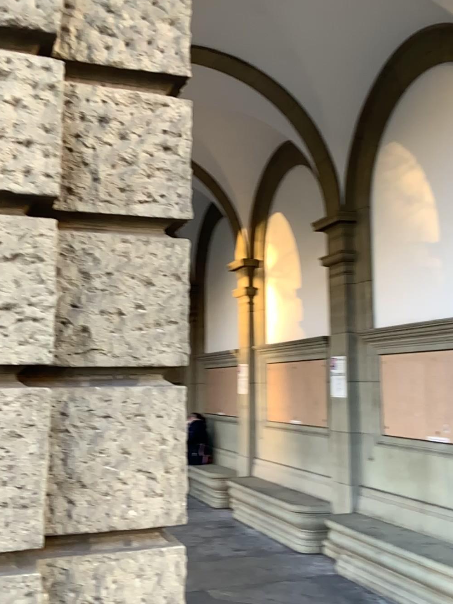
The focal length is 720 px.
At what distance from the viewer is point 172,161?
8.13ft

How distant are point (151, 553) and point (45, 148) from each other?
1.31 m

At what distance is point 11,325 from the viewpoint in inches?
83.4

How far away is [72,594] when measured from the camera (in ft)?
7.27

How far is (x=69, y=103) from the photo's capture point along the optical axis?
90.8 inches

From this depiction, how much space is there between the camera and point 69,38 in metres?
2.36

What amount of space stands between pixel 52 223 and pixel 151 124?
495 mm

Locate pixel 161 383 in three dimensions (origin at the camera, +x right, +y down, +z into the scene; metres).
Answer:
(-0.21, 0.27, 2.39)

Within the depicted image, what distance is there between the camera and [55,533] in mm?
2261

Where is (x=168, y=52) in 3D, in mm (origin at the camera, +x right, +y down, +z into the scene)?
(-203, -872, 2497)

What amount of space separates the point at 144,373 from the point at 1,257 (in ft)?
1.95

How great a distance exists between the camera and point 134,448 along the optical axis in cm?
235

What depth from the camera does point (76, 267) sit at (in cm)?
235

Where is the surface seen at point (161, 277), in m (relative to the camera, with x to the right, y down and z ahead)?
(-0.22, -0.08, 2.43)

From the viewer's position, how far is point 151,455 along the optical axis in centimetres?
236
